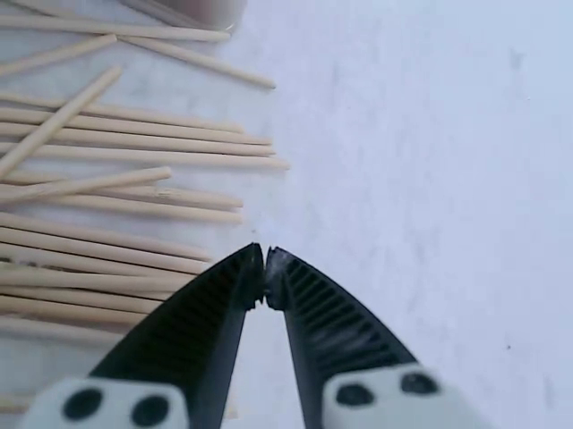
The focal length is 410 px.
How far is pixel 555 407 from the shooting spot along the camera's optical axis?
0.22m

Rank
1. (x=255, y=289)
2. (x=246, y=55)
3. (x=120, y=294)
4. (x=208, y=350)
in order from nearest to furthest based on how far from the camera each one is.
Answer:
(x=208, y=350) → (x=255, y=289) → (x=120, y=294) → (x=246, y=55)

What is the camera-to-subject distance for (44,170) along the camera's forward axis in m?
0.18

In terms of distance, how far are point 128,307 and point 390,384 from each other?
12.8 centimetres

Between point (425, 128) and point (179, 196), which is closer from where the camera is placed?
point (179, 196)

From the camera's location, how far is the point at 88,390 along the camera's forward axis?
0.254 ft

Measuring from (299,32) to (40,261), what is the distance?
19.2 centimetres

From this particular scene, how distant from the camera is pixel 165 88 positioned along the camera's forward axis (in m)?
0.21

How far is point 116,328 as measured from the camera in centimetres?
17.0

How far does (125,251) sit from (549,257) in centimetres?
24.8

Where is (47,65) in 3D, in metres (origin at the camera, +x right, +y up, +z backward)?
(-0.114, 0.070, -0.199)

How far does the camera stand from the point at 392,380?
81 mm

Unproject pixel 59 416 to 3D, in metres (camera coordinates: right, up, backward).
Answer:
(-0.040, -0.037, -0.072)

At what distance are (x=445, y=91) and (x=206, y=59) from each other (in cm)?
16.3

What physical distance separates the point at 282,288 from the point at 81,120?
140mm

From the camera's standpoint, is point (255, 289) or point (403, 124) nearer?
point (255, 289)

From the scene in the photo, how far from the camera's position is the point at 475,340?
22.0cm

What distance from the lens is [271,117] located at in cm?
22.8

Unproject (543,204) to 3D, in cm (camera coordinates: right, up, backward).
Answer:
(17.4, 0.3, -27.0)

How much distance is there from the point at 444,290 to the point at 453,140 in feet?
0.33

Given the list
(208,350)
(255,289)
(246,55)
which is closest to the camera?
(208,350)

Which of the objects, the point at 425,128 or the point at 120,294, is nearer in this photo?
the point at 120,294

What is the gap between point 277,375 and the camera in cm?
18.5
